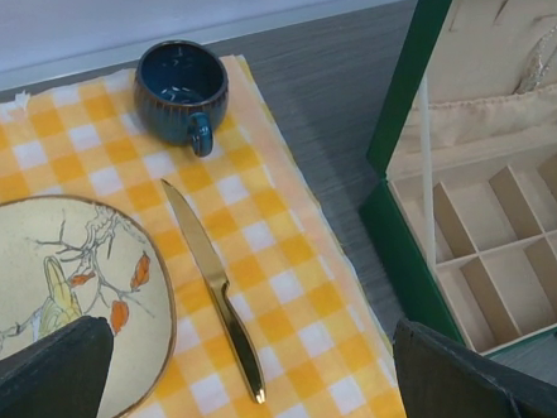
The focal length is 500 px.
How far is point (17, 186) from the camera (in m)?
0.423
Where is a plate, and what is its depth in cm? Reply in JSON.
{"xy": [28, 265], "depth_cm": 39.3}
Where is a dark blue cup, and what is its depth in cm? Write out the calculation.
Position in the image: (182, 86)
Edge pixels: (163, 138), (198, 46)
Apparent size = √((198 − 163)² + (138 − 46)²) = 98 px
Physical size ≈ 8.9 cm
Distance from the camera = focal length × physical size / apparent size = 500 × 8.9 / 98 = 45.4 cm
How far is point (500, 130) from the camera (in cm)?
45.8
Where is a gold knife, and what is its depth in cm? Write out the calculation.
Position in the image: (207, 260)
Edge pixels: (178, 192), (264, 397)
Apparent size = √((264 − 178)² + (397 − 192)²) = 222 px
Physical size ≈ 19.5 cm
Distance from the camera = focal length × physical size / apparent size = 500 × 19.5 / 222 = 43.9 cm
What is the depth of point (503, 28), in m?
0.370
